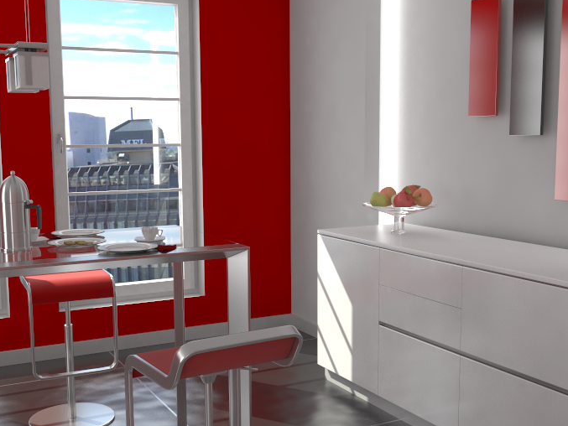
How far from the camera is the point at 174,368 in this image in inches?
78.8

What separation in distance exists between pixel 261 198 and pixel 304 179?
1.15 ft

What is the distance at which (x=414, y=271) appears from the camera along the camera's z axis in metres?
3.44

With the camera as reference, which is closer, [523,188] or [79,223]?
[523,188]

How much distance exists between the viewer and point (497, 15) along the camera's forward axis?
3.76 meters

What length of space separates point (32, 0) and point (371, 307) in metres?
2.73

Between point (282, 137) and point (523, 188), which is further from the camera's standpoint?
point (282, 137)

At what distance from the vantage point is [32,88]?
267cm

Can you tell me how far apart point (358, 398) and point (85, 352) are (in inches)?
74.6

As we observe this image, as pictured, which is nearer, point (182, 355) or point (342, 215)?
point (182, 355)

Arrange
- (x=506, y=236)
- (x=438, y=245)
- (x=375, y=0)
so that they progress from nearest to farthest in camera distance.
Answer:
(x=438, y=245) → (x=506, y=236) → (x=375, y=0)

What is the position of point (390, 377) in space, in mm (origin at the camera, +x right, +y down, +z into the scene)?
(525, 813, 3653)

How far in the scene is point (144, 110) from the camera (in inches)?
197

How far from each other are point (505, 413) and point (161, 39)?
10.9ft

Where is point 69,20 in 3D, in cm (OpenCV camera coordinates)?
(-136, -122, 473)

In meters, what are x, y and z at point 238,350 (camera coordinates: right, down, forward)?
(-0.13, 0.39, 2.10)

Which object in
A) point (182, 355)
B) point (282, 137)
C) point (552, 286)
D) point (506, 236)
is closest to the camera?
point (182, 355)

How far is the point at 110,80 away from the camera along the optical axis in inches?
192

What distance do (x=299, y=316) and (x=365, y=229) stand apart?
1443 millimetres

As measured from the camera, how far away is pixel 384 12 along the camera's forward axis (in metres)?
4.68

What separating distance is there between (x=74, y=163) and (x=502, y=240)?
2.72m

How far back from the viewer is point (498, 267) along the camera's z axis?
297 centimetres

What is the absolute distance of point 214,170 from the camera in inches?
203
